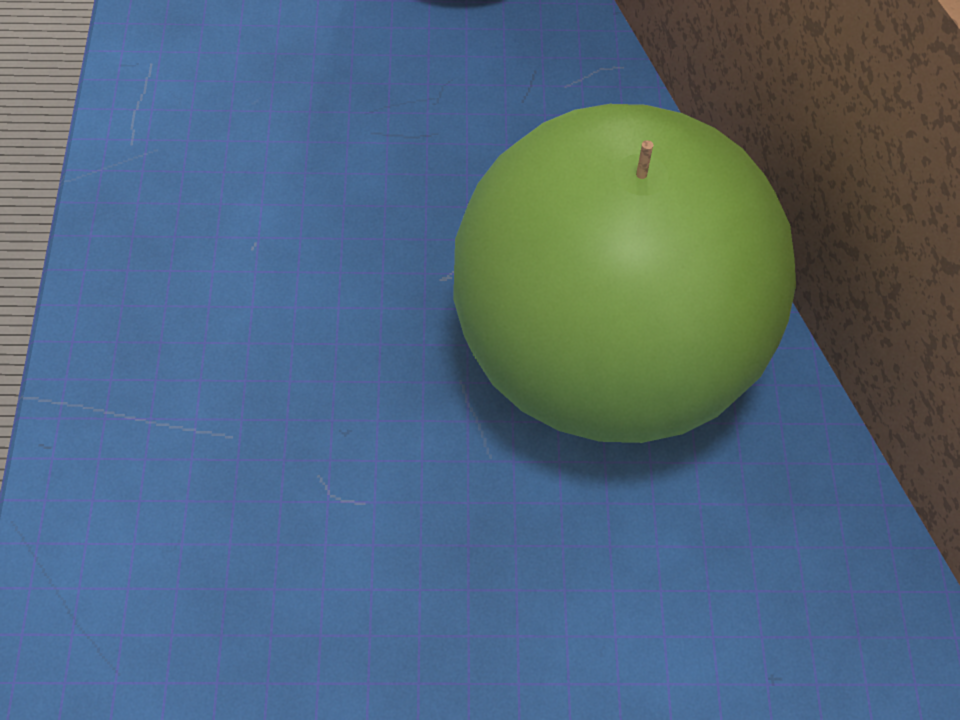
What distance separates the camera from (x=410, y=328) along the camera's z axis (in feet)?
1.258

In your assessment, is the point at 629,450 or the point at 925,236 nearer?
the point at 925,236

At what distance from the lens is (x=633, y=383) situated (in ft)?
1.035

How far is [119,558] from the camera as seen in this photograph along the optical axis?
0.346m

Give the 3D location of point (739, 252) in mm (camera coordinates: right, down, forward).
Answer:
(58, -24, 313)

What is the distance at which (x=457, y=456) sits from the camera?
363 mm

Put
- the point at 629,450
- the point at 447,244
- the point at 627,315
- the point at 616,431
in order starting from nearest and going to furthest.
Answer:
1. the point at 627,315
2. the point at 616,431
3. the point at 629,450
4. the point at 447,244

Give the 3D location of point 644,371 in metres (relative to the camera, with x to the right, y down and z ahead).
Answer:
(0.037, 0.003, 0.314)

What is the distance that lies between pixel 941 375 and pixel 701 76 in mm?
124

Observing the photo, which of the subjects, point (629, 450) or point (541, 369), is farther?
point (629, 450)

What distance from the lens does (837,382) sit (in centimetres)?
37.8

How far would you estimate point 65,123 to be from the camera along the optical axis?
154.2cm

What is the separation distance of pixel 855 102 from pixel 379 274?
137mm

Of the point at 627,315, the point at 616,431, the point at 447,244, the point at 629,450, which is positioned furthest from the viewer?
the point at 447,244

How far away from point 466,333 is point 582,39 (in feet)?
0.470

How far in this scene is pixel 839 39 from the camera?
32.7 centimetres

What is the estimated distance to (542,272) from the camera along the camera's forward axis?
313 mm

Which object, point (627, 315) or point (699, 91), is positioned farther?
point (699, 91)

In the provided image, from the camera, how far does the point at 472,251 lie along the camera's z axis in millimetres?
329

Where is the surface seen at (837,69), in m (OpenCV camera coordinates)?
(0.084, -0.069, 0.332)

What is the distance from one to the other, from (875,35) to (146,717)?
0.226m

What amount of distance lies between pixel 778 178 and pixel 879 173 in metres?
0.052

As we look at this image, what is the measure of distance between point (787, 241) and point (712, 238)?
0.092 feet
